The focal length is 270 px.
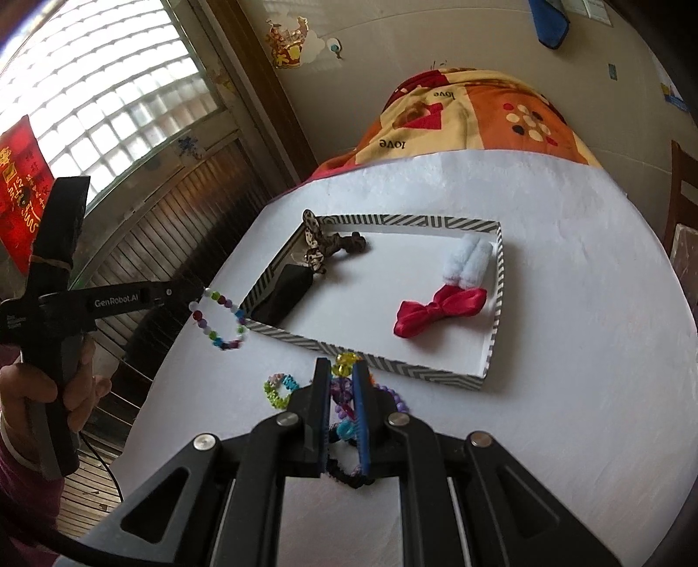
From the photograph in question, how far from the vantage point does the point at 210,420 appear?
30.4 centimetres

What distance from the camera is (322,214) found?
49.3 cm

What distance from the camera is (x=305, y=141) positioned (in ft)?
2.655

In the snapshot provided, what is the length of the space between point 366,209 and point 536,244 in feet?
0.946

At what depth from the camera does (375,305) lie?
1.106 ft

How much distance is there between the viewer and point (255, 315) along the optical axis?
1.225 ft

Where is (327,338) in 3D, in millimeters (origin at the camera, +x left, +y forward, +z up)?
(11, 329, -51)

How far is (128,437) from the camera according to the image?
32.4 cm

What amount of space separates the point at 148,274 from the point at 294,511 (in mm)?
525

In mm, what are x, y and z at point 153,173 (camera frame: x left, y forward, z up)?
(397, 433, 269)

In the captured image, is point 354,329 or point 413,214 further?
point 413,214

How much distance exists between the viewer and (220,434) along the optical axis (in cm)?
28.6

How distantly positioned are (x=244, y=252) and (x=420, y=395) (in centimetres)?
44.5

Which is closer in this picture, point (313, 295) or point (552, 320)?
point (552, 320)

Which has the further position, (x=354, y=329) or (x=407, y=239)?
(x=407, y=239)

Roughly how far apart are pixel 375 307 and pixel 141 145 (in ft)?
1.935

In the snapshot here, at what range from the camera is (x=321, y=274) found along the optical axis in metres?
0.408
